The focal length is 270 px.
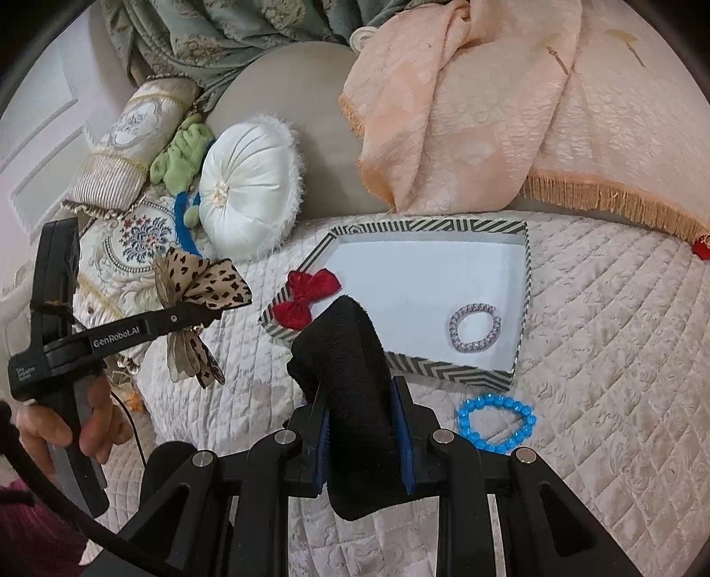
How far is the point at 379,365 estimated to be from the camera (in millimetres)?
114

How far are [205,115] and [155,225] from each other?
43.4 cm

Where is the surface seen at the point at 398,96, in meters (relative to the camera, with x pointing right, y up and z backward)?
(0.068, 0.360, -0.342)

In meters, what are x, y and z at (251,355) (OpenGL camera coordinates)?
(-0.156, -0.060, -0.383)

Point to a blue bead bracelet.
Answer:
(495, 420)

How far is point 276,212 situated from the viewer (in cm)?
53.9

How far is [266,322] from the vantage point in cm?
37.8

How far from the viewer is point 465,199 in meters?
0.403

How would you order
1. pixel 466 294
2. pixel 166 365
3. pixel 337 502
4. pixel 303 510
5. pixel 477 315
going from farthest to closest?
pixel 166 365, pixel 466 294, pixel 477 315, pixel 303 510, pixel 337 502

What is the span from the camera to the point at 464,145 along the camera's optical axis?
0.349 m

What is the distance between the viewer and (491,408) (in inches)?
8.14

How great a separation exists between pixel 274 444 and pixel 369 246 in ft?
1.351

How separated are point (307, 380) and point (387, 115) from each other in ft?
1.460

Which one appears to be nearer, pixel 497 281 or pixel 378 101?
pixel 497 281

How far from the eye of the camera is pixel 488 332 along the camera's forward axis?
10.15 inches

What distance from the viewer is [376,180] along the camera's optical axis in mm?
471

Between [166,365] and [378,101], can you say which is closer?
[378,101]

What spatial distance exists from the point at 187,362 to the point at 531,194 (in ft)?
1.622
